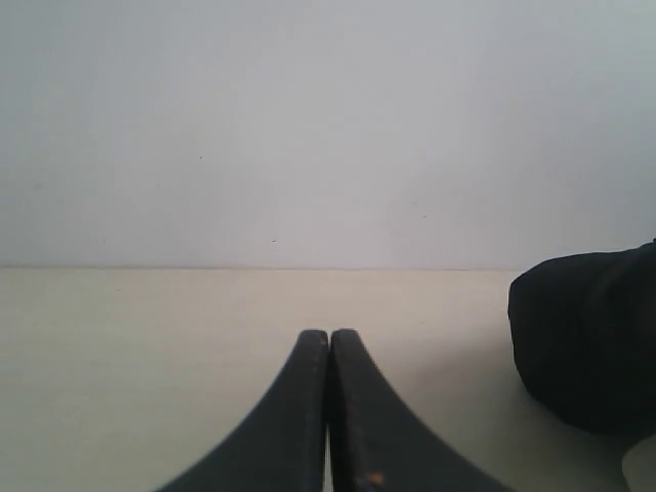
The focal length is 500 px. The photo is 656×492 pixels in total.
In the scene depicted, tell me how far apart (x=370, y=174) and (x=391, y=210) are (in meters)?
0.059

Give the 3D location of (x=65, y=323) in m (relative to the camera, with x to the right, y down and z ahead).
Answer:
(-0.311, 0.116, 0.609)

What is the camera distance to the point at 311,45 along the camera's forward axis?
2.035ft

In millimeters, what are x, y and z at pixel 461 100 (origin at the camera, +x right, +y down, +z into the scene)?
(170, -157, 636)

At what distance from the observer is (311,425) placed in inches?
3.05

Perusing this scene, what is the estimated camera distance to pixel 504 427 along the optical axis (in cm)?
43.2

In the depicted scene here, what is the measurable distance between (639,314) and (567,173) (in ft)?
1.237

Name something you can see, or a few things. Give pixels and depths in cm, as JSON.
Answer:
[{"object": "table", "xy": [154, 339], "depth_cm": 56.8}, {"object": "black fabric mass", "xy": [589, 343], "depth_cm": 35.8}]

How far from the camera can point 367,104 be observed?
643 millimetres

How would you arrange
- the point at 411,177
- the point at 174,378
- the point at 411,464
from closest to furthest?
1. the point at 411,464
2. the point at 174,378
3. the point at 411,177

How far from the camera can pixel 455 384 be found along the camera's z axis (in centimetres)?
48.7

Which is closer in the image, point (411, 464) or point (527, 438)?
point (411, 464)

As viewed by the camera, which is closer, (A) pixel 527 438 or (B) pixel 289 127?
(A) pixel 527 438

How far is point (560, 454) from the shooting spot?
40.5 centimetres

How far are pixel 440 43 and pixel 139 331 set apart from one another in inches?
19.33

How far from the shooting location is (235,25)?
616 mm

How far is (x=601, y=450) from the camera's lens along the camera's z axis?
0.408 m

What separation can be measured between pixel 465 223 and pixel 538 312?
300mm
